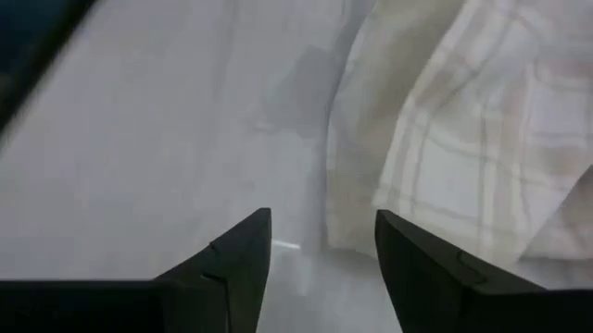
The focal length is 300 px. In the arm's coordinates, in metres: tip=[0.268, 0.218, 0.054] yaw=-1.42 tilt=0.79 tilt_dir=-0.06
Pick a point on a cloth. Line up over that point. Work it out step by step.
Cloth: at (488, 158)
Where the gripper would land: (294, 246)
Gap right in the image ≈ 0.107 m
Gap up in the image ≈ 0.047 m
Image right, in the arm's axes = (cos(yaw), sin(yaw)) = (cos(-1.42), sin(-1.42)) = (0.150, -0.989)
Image up, in the arm's axes = (-sin(yaw), cos(yaw)) = (0.989, 0.150)
Move = gap right * image right + gap up * image up = 0.107 * (0.150, -0.989) + 0.047 * (0.989, 0.150) = (0.063, -0.099) m
Goal = tip + move = (0.268, 0.218) + (0.063, -0.099) = (0.331, 0.119) m
Distance to move = sqrt(0.063^2 + (-0.099)^2) = 0.117 m
Lined up already (within 0.02 m)? 0.117 >= 0.02, so no
